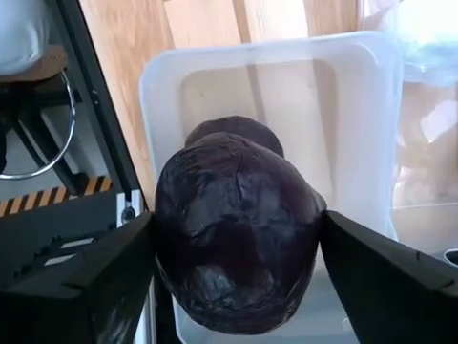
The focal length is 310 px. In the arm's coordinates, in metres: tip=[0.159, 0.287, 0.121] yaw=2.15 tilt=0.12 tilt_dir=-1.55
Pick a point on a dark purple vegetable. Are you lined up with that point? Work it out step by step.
Dark purple vegetable: at (234, 229)
Spot straight below the gripper: (238, 226)
Offset right in the picture ≈ -0.001 m
Offset up in the picture ≈ 0.009 m
Picture right, in the arm's axes = (cos(yaw), sin(yaw)) = (cos(2.15), sin(2.15)) = (-0.547, 0.837)
Picture up, in the arm's axes = (-sin(yaw), cos(yaw)) = (-0.837, -0.547)
Move = offset right * picture right + offset up * picture up = -0.001 * (-0.547, 0.837) + 0.009 * (-0.837, -0.547) = (-0.007, -0.006) m
New position = tip + move = (0.159, 0.287) + (-0.007, -0.006) = (0.152, 0.281) m
Length of the move = sqrt((-0.007)^2 + (-0.006)^2) = 0.009 m
Lined up (within 0.02 m)? 0.009 < 0.02, so yes
